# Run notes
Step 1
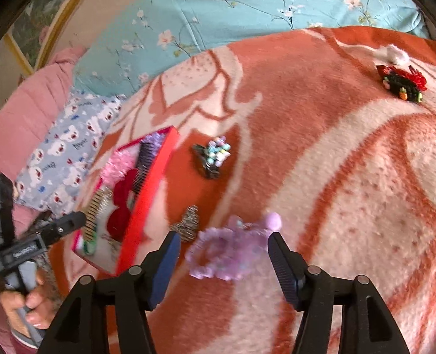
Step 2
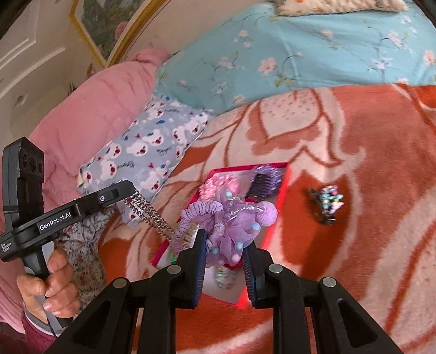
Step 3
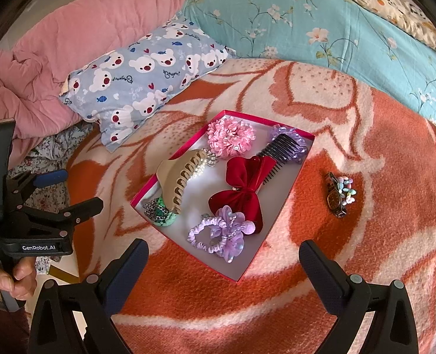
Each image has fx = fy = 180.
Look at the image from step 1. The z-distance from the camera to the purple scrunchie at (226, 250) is 14.1 cm.
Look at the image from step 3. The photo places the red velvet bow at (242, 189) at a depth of 26.3 cm.
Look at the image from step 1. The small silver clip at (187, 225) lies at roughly 22.8 cm from the camera.
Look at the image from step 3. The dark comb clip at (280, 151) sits 29.1 cm from the camera.
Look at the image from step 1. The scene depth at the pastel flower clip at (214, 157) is 28.3 cm.
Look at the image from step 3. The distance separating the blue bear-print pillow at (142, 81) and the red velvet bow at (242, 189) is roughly 40.8 cm.
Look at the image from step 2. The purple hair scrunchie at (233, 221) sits 10.9 cm from the camera.
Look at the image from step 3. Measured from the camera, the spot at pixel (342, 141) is 31.9 cm away.
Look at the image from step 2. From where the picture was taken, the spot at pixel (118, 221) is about 61.1 cm away.
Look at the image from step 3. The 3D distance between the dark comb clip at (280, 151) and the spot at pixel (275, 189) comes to 6.6 cm.
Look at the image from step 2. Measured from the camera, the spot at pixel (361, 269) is 14.8 cm away.
